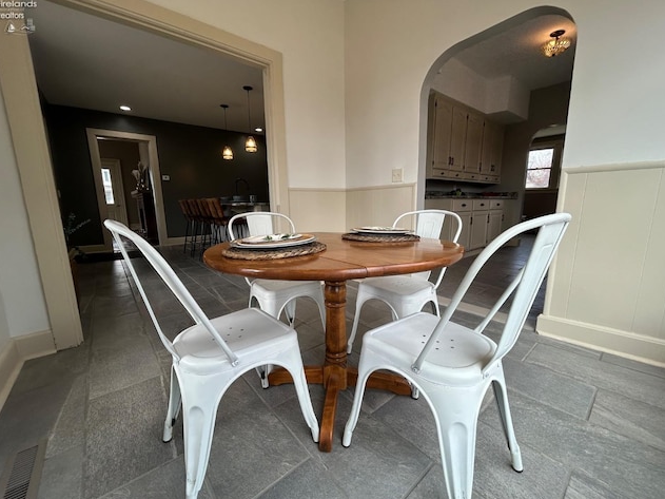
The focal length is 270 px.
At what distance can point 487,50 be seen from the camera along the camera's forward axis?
3.48 metres

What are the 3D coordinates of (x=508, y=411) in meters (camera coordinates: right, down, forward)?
(0.57, 0.52, 0.87)

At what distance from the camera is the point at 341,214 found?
3049 mm

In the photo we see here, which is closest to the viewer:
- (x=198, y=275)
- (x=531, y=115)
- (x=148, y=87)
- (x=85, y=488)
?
(x=85, y=488)

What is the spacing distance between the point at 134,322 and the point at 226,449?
1.56 metres

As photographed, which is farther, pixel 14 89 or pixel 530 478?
pixel 14 89

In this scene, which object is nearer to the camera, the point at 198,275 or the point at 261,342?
the point at 261,342

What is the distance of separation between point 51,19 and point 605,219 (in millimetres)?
4756

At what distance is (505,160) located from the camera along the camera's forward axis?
5.30m

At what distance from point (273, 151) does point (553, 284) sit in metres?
2.38

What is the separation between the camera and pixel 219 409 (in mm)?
1193

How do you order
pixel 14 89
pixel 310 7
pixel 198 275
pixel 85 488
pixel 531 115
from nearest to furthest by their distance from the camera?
1. pixel 85 488
2. pixel 14 89
3. pixel 310 7
4. pixel 198 275
5. pixel 531 115

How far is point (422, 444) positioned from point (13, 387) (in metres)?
1.94

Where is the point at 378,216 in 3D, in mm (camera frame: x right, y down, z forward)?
(458, -321, 2686)

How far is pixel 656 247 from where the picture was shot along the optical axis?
55.8 inches

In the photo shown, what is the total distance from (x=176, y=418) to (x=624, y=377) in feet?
6.89

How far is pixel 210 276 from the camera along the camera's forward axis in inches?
130

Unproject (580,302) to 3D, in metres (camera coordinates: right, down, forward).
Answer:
(1.52, 0.32, 1.67)

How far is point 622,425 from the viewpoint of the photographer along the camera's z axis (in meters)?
1.06

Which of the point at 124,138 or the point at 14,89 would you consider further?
the point at 124,138

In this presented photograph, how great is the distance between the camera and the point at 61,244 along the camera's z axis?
64.5 inches

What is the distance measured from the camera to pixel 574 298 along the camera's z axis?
1.69 metres

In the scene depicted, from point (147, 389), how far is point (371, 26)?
3.26 meters
